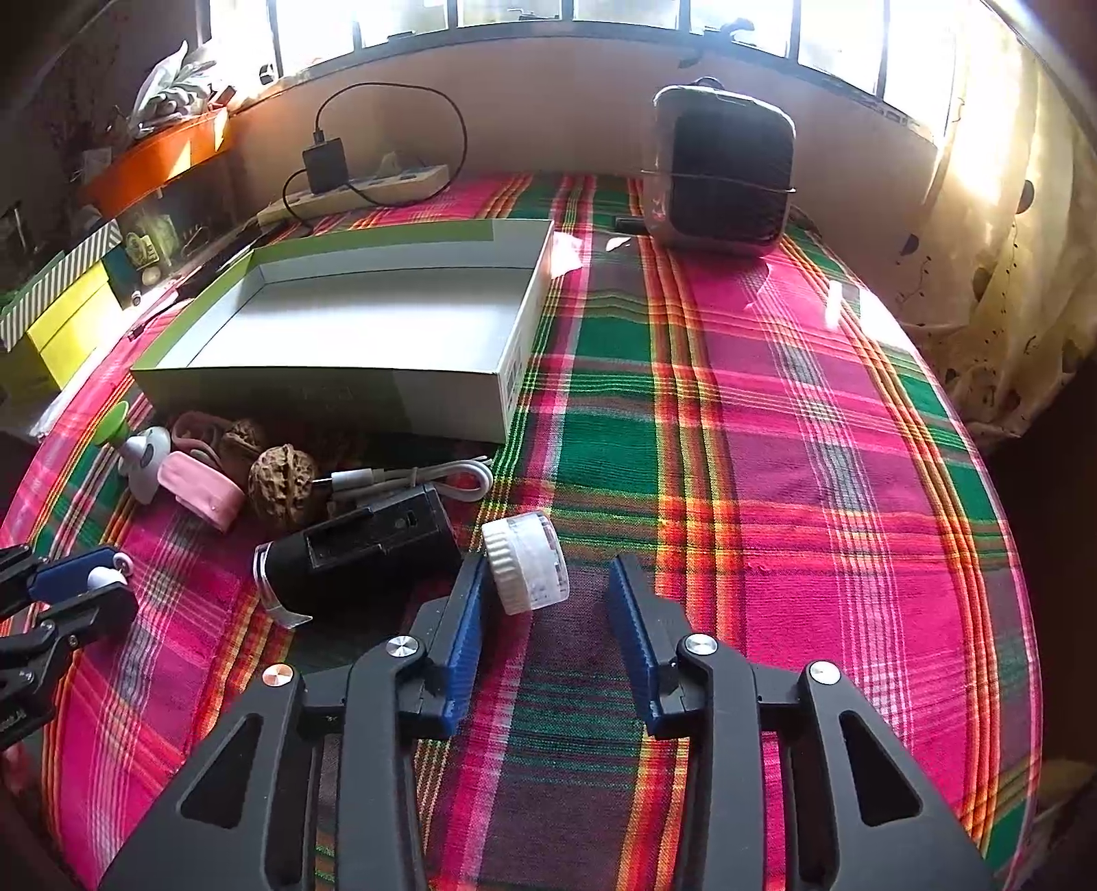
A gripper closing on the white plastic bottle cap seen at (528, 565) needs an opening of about 2 cm.
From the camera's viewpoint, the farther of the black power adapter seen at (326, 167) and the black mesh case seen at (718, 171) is the black power adapter.
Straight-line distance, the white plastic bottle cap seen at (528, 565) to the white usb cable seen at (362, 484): 7 cm.
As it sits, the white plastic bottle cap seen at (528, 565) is 3 cm tall.
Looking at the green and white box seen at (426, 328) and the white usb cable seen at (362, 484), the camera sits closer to the white usb cable.
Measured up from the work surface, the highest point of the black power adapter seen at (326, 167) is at 9 cm.
